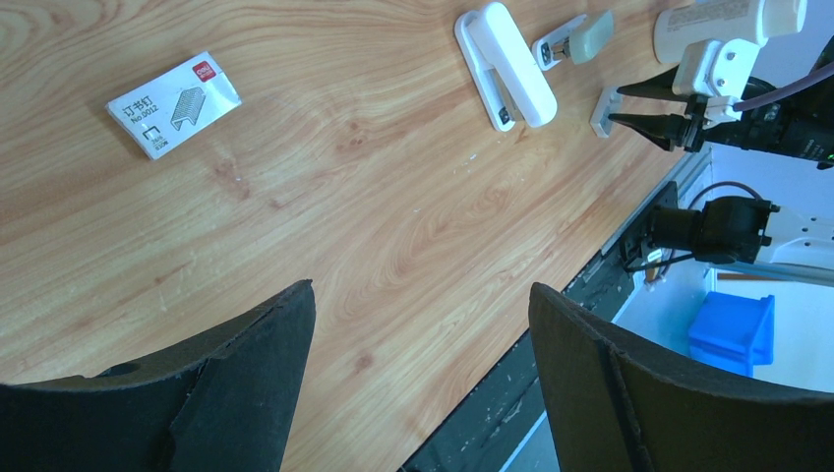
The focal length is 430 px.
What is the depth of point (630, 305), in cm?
65.8
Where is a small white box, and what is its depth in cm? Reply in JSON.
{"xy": [178, 103], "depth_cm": 20.8}
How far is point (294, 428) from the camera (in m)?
0.30
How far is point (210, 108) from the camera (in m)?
0.22
